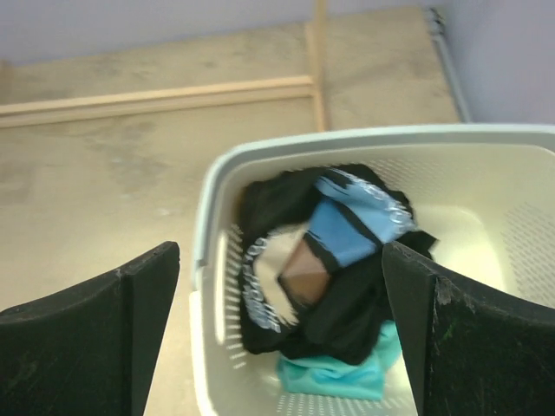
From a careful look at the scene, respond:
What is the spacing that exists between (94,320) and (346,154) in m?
0.30

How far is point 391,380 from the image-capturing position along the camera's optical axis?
1.298 ft

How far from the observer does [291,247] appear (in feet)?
1.13

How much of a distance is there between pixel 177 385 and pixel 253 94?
0.45m

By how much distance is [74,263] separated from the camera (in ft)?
1.69

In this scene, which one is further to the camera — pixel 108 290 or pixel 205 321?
pixel 205 321

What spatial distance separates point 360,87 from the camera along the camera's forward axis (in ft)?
1.89

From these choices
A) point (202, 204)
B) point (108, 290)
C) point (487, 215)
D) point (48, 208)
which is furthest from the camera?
point (48, 208)

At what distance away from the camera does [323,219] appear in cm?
32.9

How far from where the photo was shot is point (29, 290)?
50.5cm

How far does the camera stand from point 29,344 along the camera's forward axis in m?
0.06

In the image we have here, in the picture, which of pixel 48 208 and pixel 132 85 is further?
pixel 132 85

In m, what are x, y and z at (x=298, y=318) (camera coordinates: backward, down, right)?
(-0.333, 0.104, 0.015)

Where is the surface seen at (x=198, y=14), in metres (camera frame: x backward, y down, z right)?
(-0.603, -0.355, -0.152)

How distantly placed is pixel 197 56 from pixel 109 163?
252 millimetres

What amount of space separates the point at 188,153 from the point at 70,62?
33.0 centimetres

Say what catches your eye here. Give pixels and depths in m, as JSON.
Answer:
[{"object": "teal garment", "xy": [334, 377], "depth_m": 0.367}]

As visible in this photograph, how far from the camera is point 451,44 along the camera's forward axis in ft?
2.01
